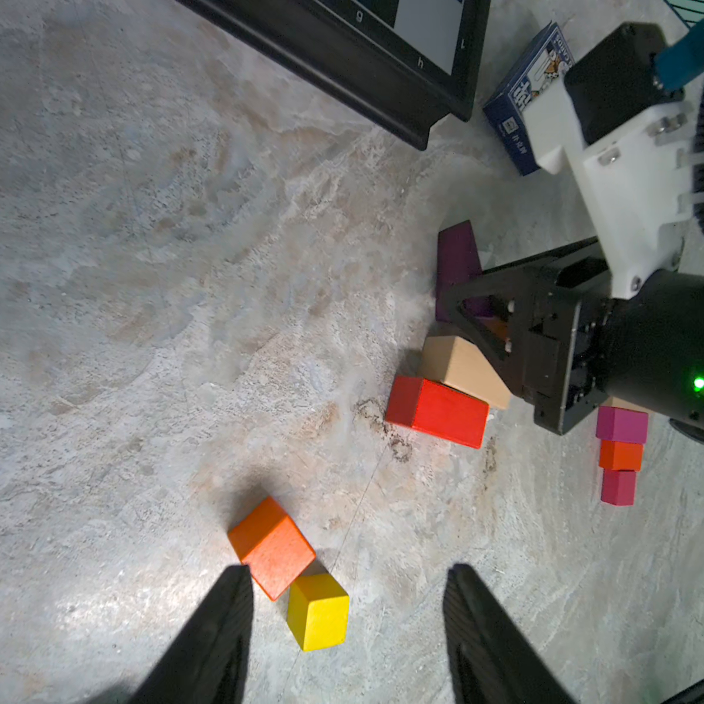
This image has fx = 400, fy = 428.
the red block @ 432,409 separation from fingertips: 16 centimetres.
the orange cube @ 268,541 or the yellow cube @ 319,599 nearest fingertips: The orange cube.
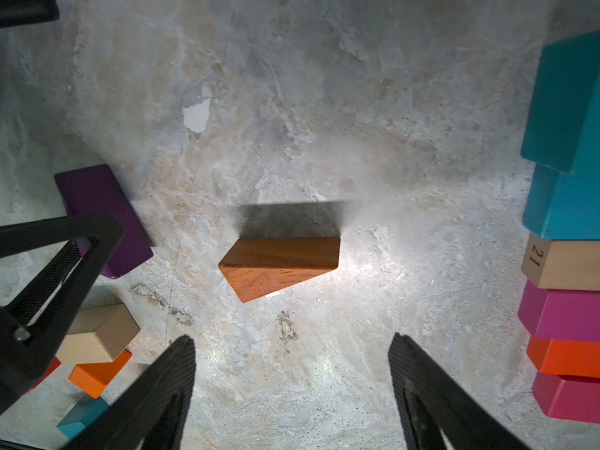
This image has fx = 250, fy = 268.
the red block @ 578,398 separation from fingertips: 16 centimetres.
